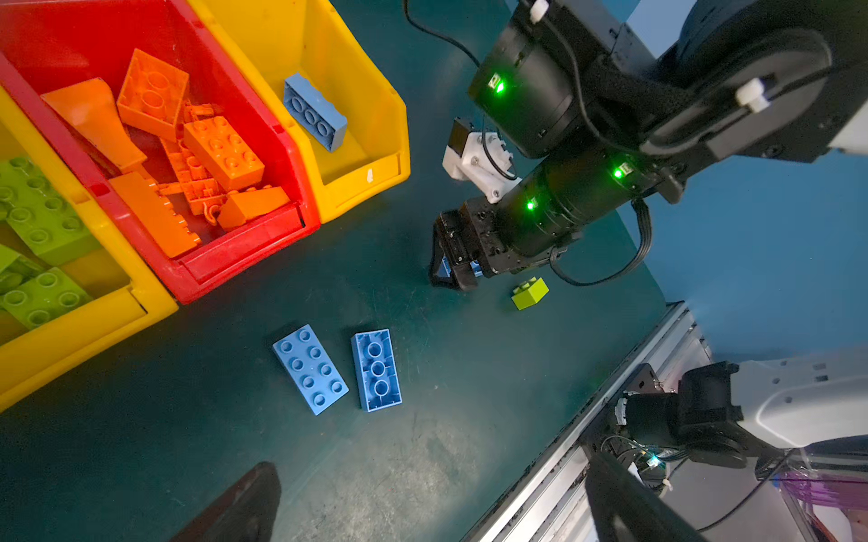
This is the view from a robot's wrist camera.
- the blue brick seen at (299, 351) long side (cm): 6
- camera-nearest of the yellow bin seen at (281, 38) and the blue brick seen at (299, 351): blue brick
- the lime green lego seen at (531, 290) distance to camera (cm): 37
